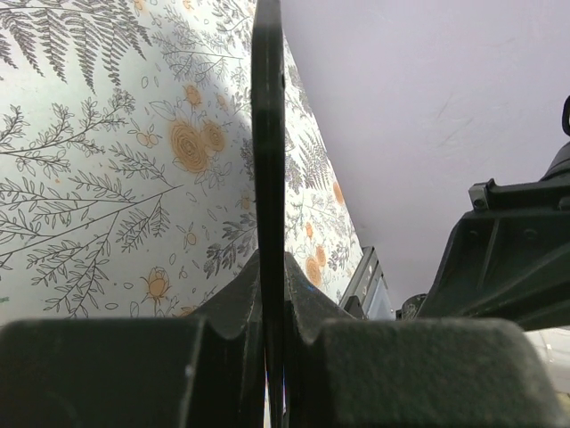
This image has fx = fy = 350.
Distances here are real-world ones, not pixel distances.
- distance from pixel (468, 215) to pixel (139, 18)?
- 28.0 cm
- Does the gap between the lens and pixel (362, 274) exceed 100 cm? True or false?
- False
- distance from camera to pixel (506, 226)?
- 19.5 cm
